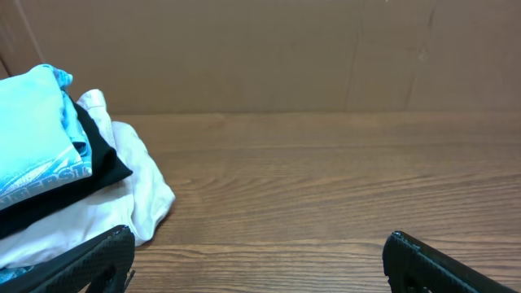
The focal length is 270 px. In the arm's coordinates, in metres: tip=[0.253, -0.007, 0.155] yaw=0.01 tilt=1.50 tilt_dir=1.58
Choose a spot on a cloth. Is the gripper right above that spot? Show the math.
Cloth: pixel (45, 154)
Going straight down, the gripper lands: below the picture
Offset right in the picture ≈ -0.180 m
Offset up in the picture ≈ 0.123 m
Picture right, in the arm's axes = (cos(yaw), sin(yaw)) = (cos(0.01), sin(0.01)) = (1.000, 0.010)
Picture up, in the arm's axes = (-sin(yaw), cos(yaw)) = (-0.010, 1.000)
Move = offset right * picture right + offset up * picture up = -0.180 * (1.000, 0.010) + 0.123 * (-0.010, 1.000) = (-0.181, 0.121) m
New position = tip + move = (0.253, -0.007) + (-0.181, 0.121) = (0.072, 0.114) m
Length of the move = sqrt((-0.181)^2 + 0.121^2) = 0.218 m
Lined up (within 0.02 m)? 0.218 >= 0.02, so no
